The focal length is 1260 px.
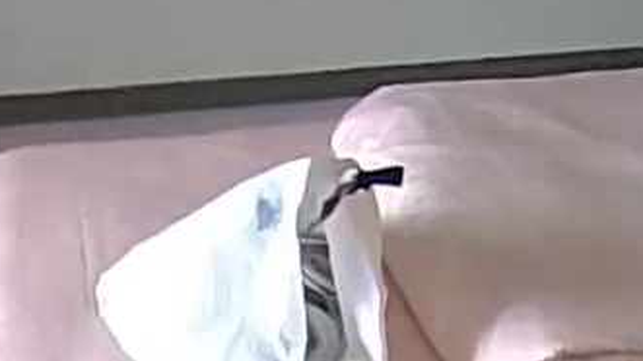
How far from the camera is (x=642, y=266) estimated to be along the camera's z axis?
45.36 inches

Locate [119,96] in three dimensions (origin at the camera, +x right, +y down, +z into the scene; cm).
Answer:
(-35.3, -14.9, 223.0)

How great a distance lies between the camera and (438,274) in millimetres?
1192

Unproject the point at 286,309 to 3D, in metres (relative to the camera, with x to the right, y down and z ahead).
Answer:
(-0.029, 0.110, 1.088)

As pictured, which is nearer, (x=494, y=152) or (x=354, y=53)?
(x=494, y=152)

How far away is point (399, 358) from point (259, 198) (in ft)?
0.75

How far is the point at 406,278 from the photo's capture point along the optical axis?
1.20m

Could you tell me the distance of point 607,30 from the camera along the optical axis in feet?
7.33

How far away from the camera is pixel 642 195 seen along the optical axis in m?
1.25

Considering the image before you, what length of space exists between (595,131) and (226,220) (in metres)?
0.45

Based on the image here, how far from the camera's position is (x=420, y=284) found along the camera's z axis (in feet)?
3.93

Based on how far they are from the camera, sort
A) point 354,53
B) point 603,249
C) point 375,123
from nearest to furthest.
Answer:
point 603,249
point 375,123
point 354,53

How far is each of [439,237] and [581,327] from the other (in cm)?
18.4

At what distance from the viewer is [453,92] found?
1.37 metres

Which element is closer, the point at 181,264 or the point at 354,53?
the point at 181,264

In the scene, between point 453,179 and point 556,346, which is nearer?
point 556,346

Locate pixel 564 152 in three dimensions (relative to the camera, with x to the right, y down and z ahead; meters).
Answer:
(0.252, -0.029, 1.300)

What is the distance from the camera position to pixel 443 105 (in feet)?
4.41

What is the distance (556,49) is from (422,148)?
3.458 ft

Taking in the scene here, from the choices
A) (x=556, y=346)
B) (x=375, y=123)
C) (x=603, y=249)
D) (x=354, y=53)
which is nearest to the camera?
(x=556, y=346)

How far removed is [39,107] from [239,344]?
1120 mm

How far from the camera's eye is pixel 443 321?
3.879 ft

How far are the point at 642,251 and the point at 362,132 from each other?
313 mm
